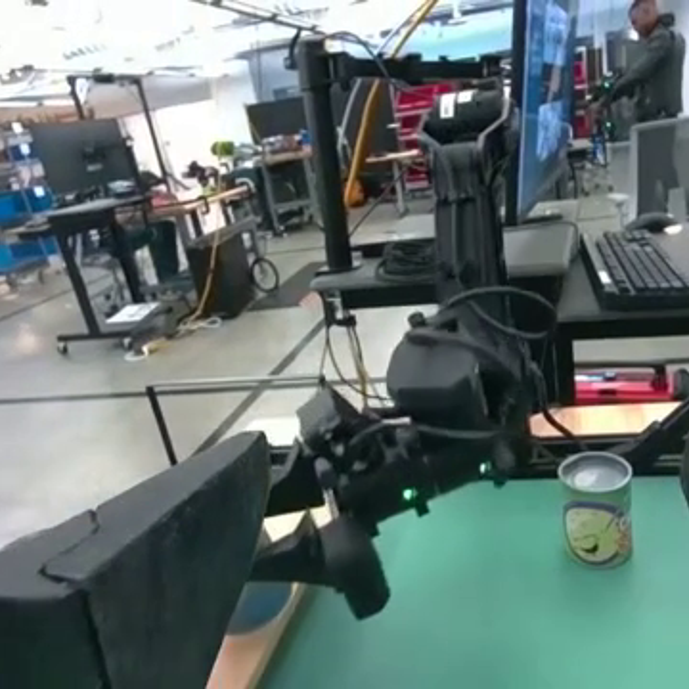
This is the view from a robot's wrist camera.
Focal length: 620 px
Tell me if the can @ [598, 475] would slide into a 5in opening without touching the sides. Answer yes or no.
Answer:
Yes.
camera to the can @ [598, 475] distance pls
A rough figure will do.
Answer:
About 22in.
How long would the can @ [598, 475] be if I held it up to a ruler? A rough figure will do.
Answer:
About 4in.
